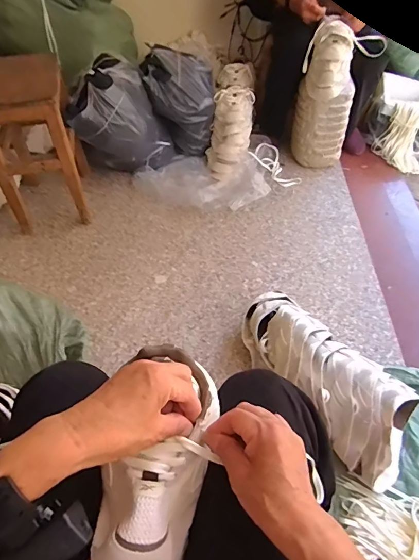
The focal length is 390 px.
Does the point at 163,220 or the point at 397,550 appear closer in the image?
the point at 397,550

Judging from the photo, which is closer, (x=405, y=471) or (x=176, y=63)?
(x=405, y=471)

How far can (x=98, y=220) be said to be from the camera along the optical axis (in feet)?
4.316

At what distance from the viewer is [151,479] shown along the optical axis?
359 millimetres

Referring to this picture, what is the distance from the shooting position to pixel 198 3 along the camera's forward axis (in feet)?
6.967

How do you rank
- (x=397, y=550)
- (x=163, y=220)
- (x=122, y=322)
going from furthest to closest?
(x=163, y=220) > (x=122, y=322) > (x=397, y=550)

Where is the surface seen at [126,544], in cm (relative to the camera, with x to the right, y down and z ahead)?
(-7.1, 22.7, 33.2)

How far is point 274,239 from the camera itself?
4.106ft

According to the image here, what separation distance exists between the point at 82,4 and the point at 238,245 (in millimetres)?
1297

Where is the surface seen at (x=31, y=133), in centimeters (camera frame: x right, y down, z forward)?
(-72.1, -59.2, 156.4)

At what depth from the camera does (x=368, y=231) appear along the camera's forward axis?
4.225ft

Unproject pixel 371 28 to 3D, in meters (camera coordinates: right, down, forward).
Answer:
(0.540, -0.837, 1.291)

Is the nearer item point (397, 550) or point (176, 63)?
point (397, 550)

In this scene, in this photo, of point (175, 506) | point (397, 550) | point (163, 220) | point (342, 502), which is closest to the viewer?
point (175, 506)

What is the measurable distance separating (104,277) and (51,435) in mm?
877

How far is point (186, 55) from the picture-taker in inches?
55.39

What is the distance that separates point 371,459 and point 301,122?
1.135m

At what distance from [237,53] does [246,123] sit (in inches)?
21.93

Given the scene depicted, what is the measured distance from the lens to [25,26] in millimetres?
1562

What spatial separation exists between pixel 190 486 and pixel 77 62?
1886 millimetres

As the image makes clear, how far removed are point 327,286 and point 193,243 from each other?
433 mm

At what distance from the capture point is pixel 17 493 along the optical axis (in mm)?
260

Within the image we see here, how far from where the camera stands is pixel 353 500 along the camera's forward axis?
743mm
